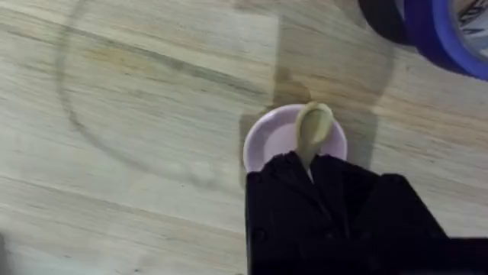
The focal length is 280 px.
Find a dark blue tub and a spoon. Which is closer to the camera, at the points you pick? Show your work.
Dark blue tub: pixel (434, 34), depth ≈ 12.5 cm
Spoon: pixel (312, 125), depth ≈ 20.7 cm
Comparison: 12.5 < 20.7
Closer to the camera: dark blue tub
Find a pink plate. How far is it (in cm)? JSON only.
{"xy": [268, 139], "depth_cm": 21.2}
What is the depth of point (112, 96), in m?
0.209
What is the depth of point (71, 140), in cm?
22.3
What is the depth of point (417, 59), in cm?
19.6
